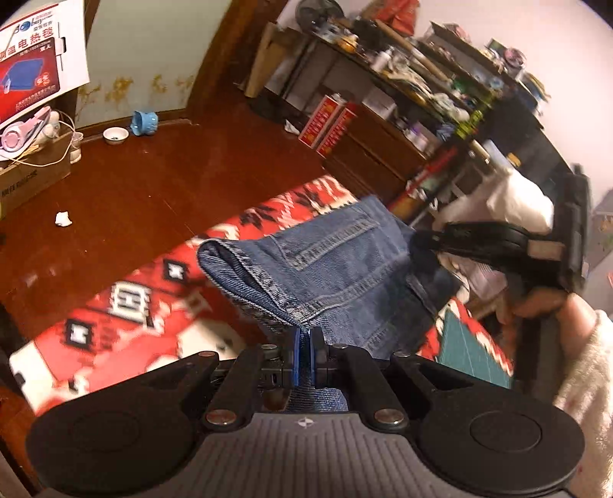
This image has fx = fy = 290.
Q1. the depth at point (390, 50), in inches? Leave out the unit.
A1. 51.0

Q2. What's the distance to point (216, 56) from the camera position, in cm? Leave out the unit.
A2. 109.8

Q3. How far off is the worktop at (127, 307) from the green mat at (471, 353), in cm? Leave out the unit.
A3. 51.1

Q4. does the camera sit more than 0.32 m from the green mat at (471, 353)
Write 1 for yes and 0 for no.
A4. 1

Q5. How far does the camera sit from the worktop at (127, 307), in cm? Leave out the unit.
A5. 19.8

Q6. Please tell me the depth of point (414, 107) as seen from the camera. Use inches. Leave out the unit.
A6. 56.4

